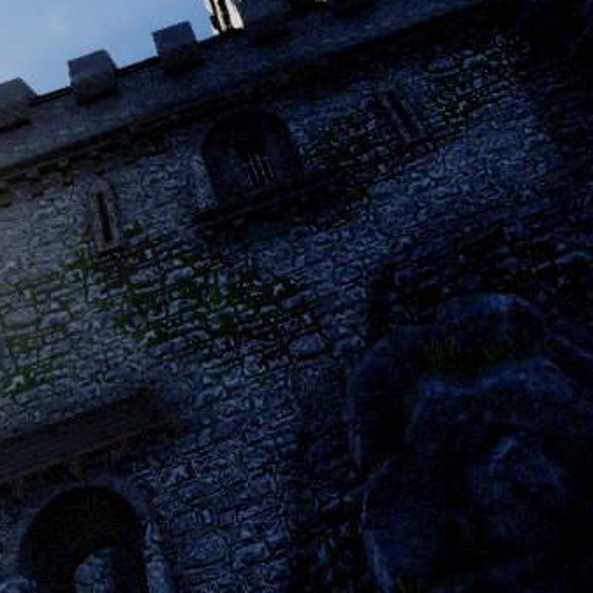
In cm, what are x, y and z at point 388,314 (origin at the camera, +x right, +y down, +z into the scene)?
(221, 37, 1376)

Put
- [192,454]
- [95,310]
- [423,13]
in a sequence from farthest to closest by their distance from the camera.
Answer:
[423,13] > [95,310] > [192,454]

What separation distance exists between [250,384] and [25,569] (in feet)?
20.6

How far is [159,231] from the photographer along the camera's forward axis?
52.2 feet

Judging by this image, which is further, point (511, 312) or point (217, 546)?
point (217, 546)

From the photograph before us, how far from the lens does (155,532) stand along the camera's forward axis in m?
12.3

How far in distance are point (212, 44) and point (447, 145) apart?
874 cm

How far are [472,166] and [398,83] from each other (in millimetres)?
3859

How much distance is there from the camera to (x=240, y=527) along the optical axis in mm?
12285

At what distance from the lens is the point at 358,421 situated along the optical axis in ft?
35.1

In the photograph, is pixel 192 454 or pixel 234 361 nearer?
pixel 192 454

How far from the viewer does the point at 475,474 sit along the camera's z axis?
8431mm

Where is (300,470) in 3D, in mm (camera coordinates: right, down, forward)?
(66, 3726, 12561)

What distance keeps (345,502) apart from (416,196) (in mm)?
8130

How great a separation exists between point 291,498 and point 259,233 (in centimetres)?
685

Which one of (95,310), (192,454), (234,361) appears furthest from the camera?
(95,310)

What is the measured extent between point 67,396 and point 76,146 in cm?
797

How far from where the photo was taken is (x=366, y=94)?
17.1m

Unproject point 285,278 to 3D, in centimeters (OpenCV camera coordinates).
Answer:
(-29, -51, 1470)

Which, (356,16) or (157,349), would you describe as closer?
(157,349)

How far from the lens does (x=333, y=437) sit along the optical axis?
40.1 feet

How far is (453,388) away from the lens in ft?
30.0

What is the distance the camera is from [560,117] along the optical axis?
1560cm
